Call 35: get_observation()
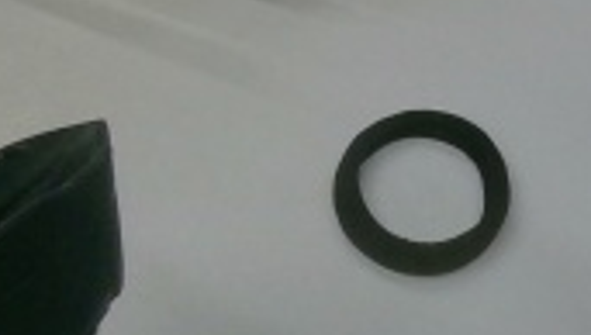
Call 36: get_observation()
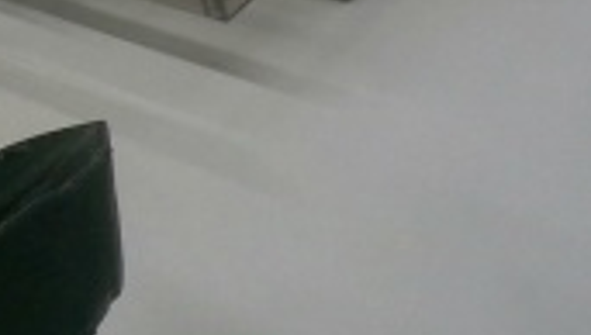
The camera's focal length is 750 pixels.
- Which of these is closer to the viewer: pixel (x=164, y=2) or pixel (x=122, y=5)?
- Pixel (x=164, y=2) is closer.
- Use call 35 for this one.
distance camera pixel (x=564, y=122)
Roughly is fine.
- 0.21 m from the camera.
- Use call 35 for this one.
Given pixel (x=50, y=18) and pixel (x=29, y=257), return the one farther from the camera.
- Pixel (x=50, y=18).
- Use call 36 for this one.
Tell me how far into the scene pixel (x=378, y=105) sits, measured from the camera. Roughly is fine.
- Its depth is about 0.24 m.
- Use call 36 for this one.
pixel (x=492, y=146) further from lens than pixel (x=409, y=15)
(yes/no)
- No.
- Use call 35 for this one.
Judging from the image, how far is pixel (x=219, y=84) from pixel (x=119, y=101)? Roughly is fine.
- roughly 0.03 m
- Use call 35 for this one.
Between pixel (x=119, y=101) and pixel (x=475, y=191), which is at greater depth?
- Pixel (x=119, y=101), I'd say.
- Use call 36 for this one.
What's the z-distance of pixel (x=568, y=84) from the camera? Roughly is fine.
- 0.24 m from the camera.
